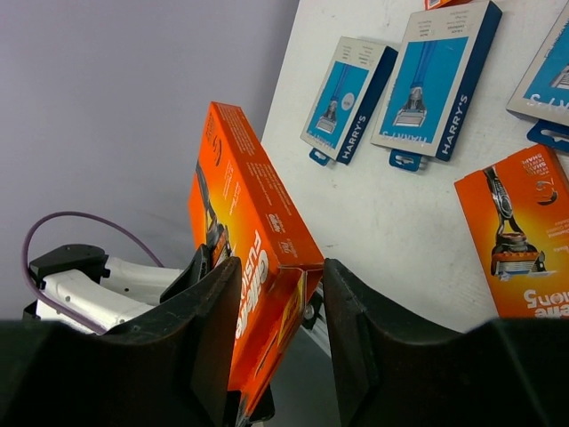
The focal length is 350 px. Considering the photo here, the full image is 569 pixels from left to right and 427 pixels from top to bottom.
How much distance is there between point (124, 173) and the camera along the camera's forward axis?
0.741m

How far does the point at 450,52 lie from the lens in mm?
434

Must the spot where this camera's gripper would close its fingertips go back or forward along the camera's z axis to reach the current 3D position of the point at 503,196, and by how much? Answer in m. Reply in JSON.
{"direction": "forward", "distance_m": 0.228}

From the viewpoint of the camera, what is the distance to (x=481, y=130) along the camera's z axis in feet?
1.402

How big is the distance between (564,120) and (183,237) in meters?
0.760

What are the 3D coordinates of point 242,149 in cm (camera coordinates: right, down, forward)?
(-2.5, -3.9, 21.4)

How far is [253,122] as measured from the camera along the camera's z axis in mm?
861

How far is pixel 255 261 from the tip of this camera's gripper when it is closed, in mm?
18

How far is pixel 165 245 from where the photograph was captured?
0.851m

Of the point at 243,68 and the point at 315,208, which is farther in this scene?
the point at 243,68

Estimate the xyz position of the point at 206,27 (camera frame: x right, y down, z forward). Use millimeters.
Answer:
(-159, -387, 726)

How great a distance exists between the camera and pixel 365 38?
1.950 ft

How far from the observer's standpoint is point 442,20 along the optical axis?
44.6 centimetres

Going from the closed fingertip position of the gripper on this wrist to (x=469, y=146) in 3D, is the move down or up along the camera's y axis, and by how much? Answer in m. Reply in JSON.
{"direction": "up", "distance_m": 0.102}

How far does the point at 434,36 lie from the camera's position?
0.454 meters

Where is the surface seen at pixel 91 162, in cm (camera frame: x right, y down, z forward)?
(-38.6, -10.1, 70.0)

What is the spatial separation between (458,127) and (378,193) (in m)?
0.149

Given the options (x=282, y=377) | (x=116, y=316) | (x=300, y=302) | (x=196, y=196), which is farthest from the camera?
(x=282, y=377)

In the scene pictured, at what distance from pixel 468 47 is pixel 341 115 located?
8.22 inches

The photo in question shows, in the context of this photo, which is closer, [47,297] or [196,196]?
[196,196]

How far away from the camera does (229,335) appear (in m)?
0.117

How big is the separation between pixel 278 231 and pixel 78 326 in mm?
386

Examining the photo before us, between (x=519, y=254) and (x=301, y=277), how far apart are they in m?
0.323

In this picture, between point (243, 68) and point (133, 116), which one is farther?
point (243, 68)

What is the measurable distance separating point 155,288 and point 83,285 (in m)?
0.117

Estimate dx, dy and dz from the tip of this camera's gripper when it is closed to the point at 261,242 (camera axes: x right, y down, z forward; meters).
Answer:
(-0.006, -0.005, 0.009)

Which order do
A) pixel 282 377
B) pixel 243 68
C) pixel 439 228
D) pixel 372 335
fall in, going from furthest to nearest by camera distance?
pixel 243 68 > pixel 282 377 > pixel 439 228 > pixel 372 335
